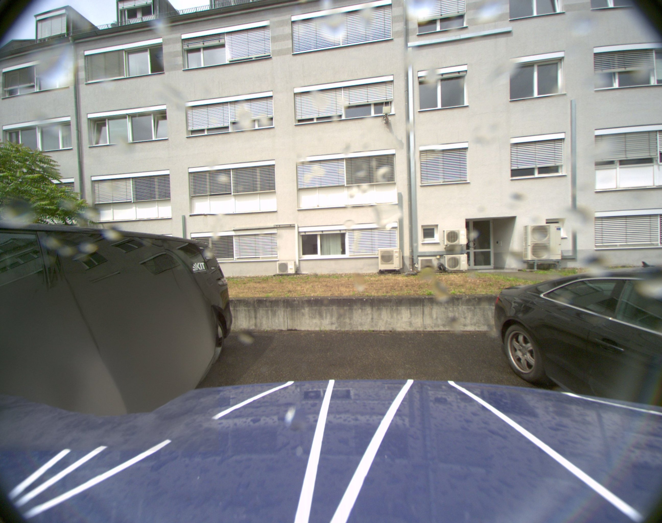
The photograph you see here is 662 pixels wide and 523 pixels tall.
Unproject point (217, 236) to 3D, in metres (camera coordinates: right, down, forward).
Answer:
(-5.29, -1.28, 10.72)

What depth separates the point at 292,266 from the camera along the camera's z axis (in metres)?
9.97

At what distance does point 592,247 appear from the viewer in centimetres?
878

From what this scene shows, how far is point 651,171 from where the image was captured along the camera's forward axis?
8.62 m

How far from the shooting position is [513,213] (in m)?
9.10

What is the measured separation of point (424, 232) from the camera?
9760 mm

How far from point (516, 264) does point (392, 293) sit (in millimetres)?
6867

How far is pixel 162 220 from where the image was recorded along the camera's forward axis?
11.2 m

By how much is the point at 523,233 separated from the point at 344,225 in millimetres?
7013

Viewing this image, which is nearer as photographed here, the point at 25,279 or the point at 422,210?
the point at 25,279

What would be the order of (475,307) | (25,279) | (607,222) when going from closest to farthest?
(25,279) < (475,307) < (607,222)

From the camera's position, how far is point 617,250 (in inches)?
347

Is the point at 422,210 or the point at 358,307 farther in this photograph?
the point at 422,210

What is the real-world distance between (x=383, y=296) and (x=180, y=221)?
10347 millimetres

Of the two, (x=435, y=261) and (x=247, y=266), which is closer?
(x=435, y=261)

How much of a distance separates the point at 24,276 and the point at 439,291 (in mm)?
6323

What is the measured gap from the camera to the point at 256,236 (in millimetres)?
10495

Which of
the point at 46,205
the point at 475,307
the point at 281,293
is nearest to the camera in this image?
the point at 475,307

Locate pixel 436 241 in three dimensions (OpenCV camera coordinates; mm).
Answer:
(4337, -943, 9661)

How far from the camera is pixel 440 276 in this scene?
29.2ft

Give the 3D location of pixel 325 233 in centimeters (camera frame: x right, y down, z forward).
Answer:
(-29, -134, 1012)

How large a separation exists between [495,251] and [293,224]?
9.37 metres

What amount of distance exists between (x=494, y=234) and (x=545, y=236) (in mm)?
2333
